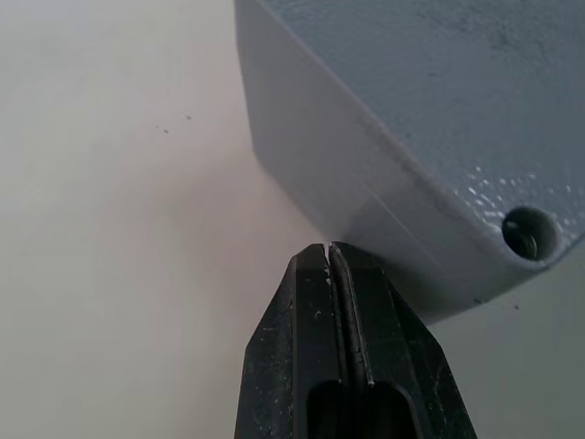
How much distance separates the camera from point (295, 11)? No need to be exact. 6 centimeters
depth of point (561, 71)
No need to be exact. 7 centimeters
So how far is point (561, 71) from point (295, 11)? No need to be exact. 5 centimeters
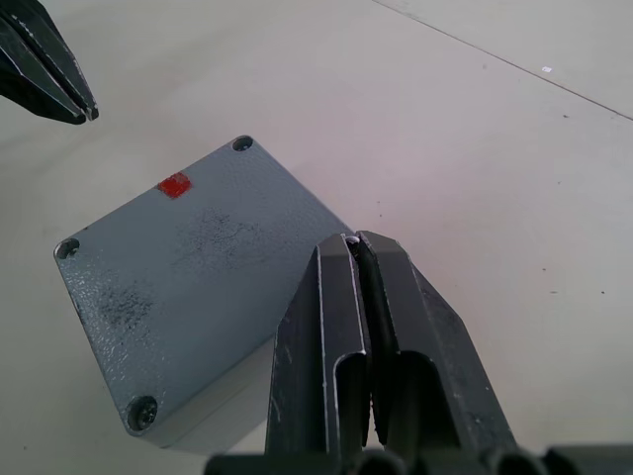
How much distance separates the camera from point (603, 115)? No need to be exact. 21 centimeters
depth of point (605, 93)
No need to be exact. 22 centimeters
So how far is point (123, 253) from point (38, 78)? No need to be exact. 6 centimeters
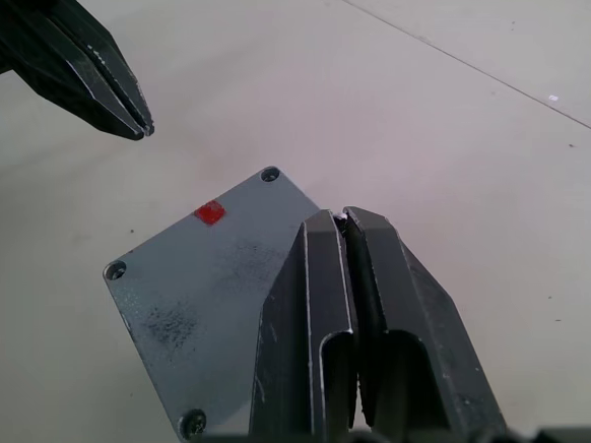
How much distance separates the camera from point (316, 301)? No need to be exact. 6 centimeters
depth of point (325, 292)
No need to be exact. 6 centimeters
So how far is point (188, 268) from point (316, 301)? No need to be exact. 8 centimeters
